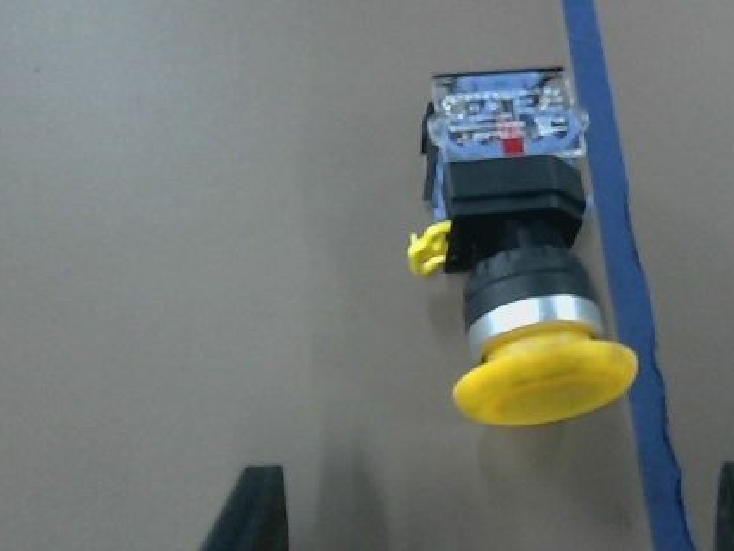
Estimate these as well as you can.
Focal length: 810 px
Input: Guess how far point (621, 365) is from the lens.
Output: 15.6cm or so.
Input: Give the depth of point (479, 57) relative to the camera.
Output: About 22.6cm from the camera.
Input: Determine the distance from point (288, 205) to point (572, 74).
Output: Close to 8.8cm.
Input: For point (572, 74) and point (429, 390), whose distance to the camera is larger?
Output: Looks like point (572, 74).
